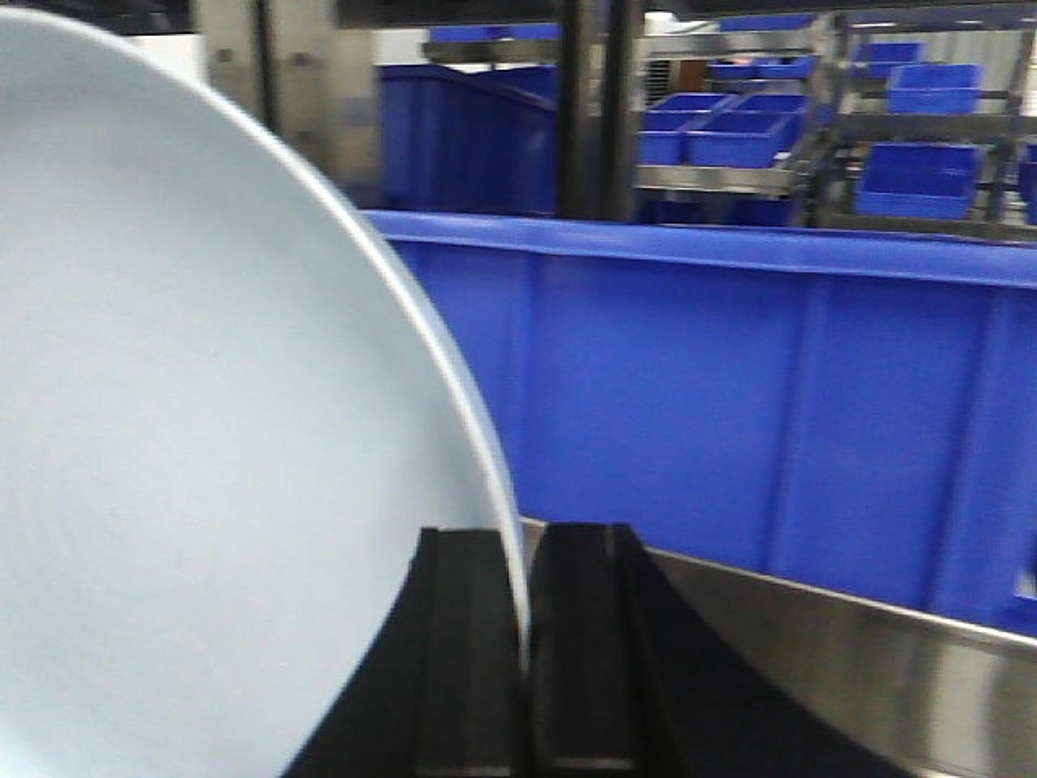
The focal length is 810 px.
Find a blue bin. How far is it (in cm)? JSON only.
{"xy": [801, 406], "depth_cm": 34.7}
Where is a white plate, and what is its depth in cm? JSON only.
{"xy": [243, 414], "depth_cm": 15.5}
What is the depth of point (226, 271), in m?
0.150
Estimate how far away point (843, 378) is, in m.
0.336
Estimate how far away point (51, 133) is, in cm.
15.3
